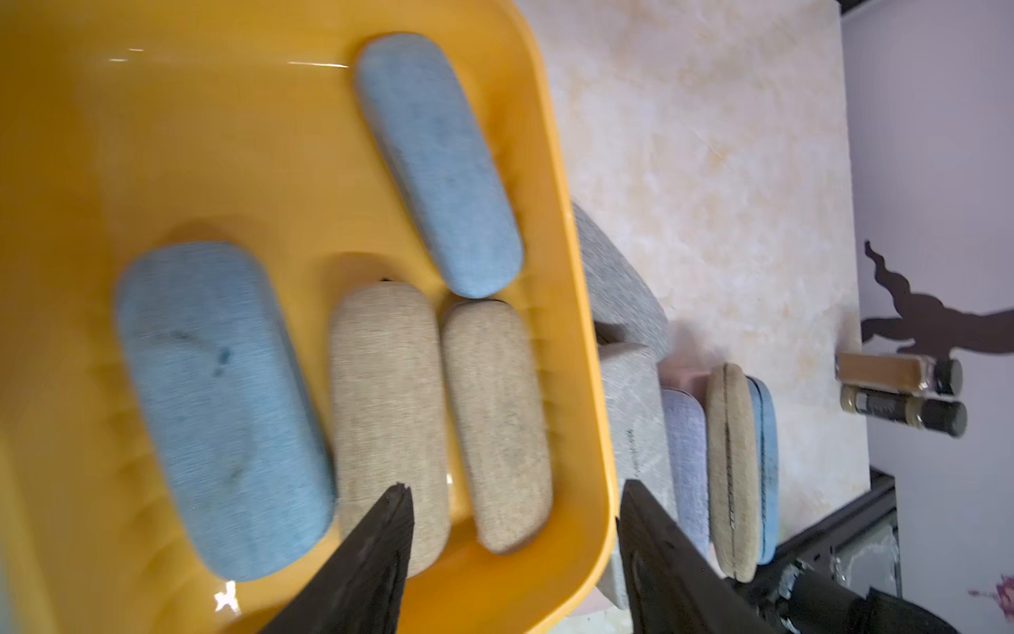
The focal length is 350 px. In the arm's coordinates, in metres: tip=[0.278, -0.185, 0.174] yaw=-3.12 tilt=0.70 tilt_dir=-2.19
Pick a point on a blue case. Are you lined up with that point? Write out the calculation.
Blue case: at (230, 419)
Where the gripper would land if it went straight down: (417, 418)
Offset right in the image ≈ -0.086 m
Offset up in the image ≈ 0.008 m
Image right, in the arm's axes = (cos(yaw), sin(yaw)) = (cos(-3.12), sin(-3.12)) = (-1.000, -0.022)
Image up, in the arm's axes = (-sin(yaw), cos(yaw)) = (0.022, -1.000)
Move = offset right × image right + offset up × image up = -0.086 × (-1.000, -0.022) + 0.008 × (0.022, -1.000) = (0.086, -0.006) m
New position = tip + move = (0.278, -0.185) + (0.086, -0.006) = (0.364, -0.191) m
Length of the move = √(0.086² + (-0.006)²) = 0.086 m
Lined up (within 0.02 m)? 0.086 ≥ 0.02, so no
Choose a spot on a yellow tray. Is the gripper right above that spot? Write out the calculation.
Yellow tray: at (181, 120)
Where the gripper would land if it went straight down: (417, 418)
Offset right in the image ≈ -0.120 m
Offset up in the image ≈ 0.152 m
Image right, in the arm's axes = (cos(yaw), sin(yaw)) = (cos(-3.12), sin(-3.12)) = (-1.000, -0.022)
Image up, in the arm's axes = (-sin(yaw), cos(yaw)) = (0.022, -1.000)
Move = offset right × image right + offset up × image up = -0.120 × (-1.000, -0.022) + 0.152 × (0.022, -1.000) = (0.123, -0.149) m
New position = tip + move = (0.278, -0.185) + (0.123, -0.149) = (0.401, -0.334) m
Length of the move = √(0.123² + (-0.149)²) = 0.193 m
Lined up (within 0.02 m)? 0.193 ≥ 0.02, so no
